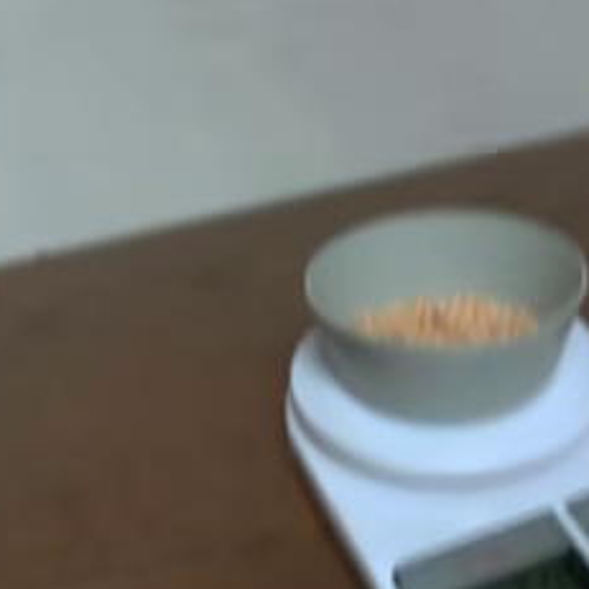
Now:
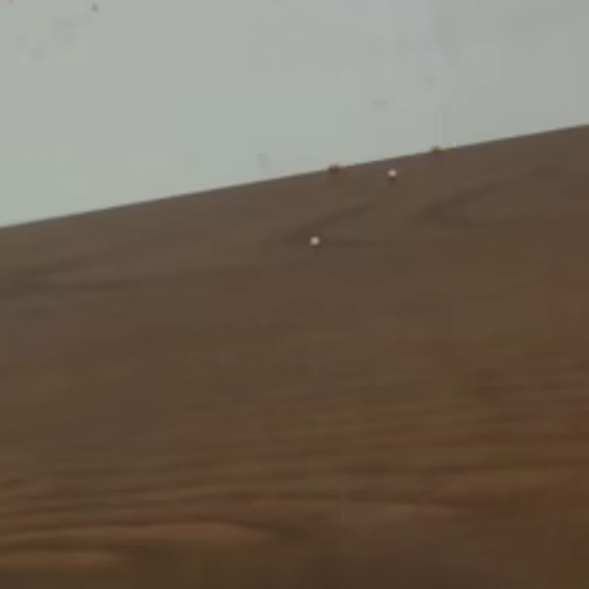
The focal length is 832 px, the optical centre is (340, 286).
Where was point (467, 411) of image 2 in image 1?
[43, 526]
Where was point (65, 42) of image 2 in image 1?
out of view
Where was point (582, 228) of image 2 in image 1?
[173, 324]
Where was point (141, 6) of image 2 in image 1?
out of view
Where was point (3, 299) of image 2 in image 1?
out of view
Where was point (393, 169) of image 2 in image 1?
out of view
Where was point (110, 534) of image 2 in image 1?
out of view
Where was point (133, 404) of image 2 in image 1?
out of view
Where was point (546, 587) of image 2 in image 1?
out of view
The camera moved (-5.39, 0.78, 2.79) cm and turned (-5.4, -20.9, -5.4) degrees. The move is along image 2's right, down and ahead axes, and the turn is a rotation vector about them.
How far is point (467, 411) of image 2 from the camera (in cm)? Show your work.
In image 1: (43, 526)
Lens distortion: small
With the camera's turn undone = (43, 526) rotated by (5.4, 20.9, 5.4) degrees = (345, 418)
Shift in x = 345 - 467 = -122 px
Pixels from centre = 345 - 340 = 5 px
Depth = (focal length * move right - pixels from centre * move ahead) / shift = (832 * (-5.39) - 5 * 2.79) / (-122) = (-4484.48 - 13.95) / (-122) = -4498.43 / (-122) = 36.9 cm
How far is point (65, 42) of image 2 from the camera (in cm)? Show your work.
In image 1: out of view, so can't triangulate
Estimated depth ~ 57.0 cm
